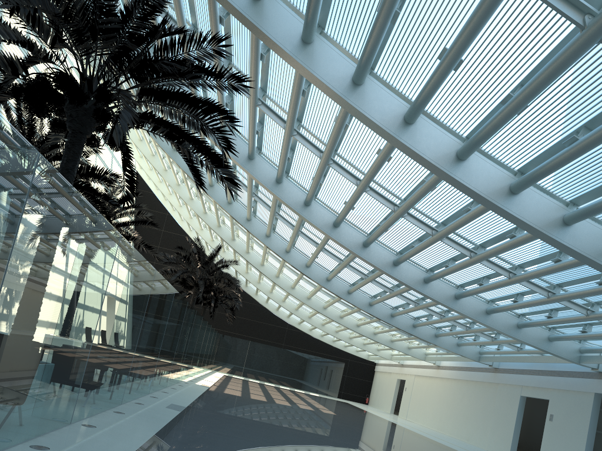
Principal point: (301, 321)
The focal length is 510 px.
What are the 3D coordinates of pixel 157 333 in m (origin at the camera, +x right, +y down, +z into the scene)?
(-3.26, 0.30, 11.68)

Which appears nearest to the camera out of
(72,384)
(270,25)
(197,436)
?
(72,384)

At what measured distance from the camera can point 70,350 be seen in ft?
20.1

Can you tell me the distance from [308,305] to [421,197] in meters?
16.4

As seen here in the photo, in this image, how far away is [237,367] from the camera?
36.4 meters

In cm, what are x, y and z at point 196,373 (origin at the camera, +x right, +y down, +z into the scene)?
(-498, 252, 2431)

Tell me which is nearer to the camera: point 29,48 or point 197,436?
point 29,48

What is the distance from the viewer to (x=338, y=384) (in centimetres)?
3708

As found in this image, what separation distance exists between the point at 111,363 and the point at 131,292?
3.92 ft

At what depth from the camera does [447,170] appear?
7.64 meters

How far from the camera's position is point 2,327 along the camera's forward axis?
4.31m

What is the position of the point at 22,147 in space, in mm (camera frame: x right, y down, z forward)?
(-2148, -1334, 3947)

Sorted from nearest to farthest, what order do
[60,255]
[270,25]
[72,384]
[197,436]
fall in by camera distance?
1. [60,255]
2. [72,384]
3. [270,25]
4. [197,436]

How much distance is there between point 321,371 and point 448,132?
98.2ft

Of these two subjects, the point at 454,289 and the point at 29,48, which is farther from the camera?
the point at 454,289

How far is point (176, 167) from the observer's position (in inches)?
888

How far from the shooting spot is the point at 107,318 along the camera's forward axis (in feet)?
24.1

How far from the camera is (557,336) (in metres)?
13.7

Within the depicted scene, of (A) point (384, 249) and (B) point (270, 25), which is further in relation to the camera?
(A) point (384, 249)

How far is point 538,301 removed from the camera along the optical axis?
1147cm

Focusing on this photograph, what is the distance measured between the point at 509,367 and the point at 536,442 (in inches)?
268

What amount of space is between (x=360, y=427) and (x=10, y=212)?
579 inches

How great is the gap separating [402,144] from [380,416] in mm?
21148
